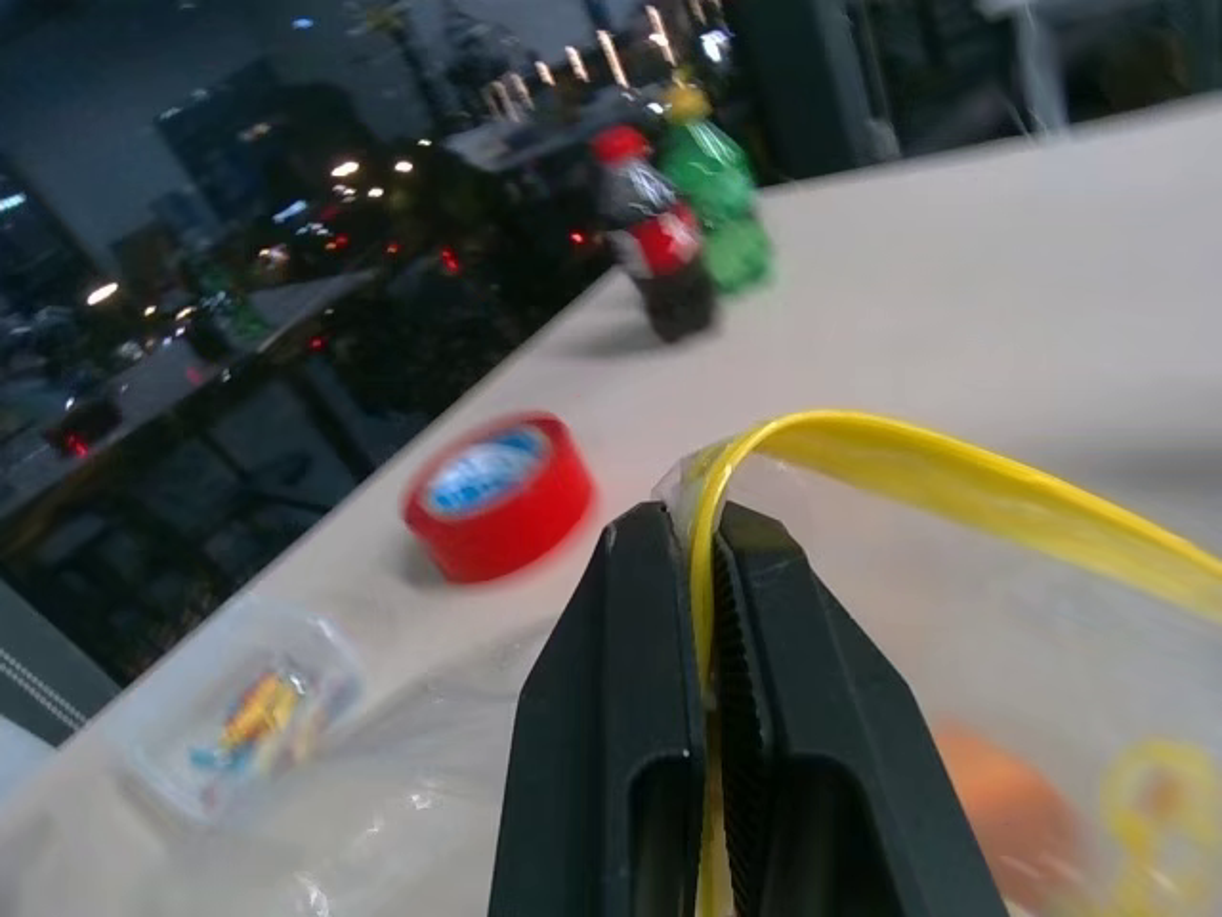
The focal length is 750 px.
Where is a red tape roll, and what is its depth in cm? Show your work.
Position in the image: (503, 495)
Endpoints: (427, 544), (575, 450)
Apparent size = sqrt((575 - 427)^2 + (544 - 450)^2) = 175 px
True size: about 9.8 cm
Distance = focal length * true size / apparent size = 750 * 9.8 / 175 = 42.0 cm
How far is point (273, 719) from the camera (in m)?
0.375
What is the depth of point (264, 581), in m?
0.535
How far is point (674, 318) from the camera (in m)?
0.558
